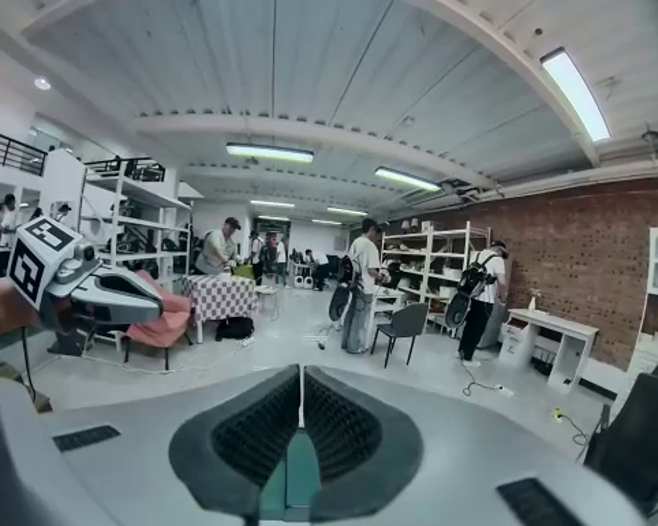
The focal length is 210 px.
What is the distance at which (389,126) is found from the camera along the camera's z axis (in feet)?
11.191

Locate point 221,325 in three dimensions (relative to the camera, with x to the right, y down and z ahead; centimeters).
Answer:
(-207.4, 125.4, 360.6)

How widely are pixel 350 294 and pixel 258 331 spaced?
2.136m

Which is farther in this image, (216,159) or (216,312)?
(216,159)

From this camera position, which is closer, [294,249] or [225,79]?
[225,79]

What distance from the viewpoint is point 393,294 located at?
4.088m

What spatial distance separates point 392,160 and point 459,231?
254.9cm

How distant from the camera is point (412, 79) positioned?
2.192 metres

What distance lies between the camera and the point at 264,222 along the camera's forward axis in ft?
24.779

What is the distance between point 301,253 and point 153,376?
657.4 centimetres

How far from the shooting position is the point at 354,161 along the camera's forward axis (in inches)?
201.26

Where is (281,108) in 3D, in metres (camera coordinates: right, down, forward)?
(-0.753, -2.711, 3.026)

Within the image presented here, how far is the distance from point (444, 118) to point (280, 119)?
2916mm

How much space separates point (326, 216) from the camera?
26.455ft

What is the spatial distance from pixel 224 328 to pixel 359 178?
5629 mm

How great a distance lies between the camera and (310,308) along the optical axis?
6.365m

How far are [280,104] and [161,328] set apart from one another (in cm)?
397.2

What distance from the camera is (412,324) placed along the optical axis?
309.2 centimetres

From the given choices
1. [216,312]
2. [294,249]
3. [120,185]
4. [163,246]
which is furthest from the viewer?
[294,249]

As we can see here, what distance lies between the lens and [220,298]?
3375 millimetres

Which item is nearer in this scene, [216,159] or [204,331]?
[204,331]

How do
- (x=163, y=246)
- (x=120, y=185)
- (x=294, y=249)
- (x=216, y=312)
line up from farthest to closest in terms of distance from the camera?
(x=294, y=249), (x=163, y=246), (x=216, y=312), (x=120, y=185)

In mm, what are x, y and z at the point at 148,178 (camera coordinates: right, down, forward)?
(-8360, -4029, 7033)
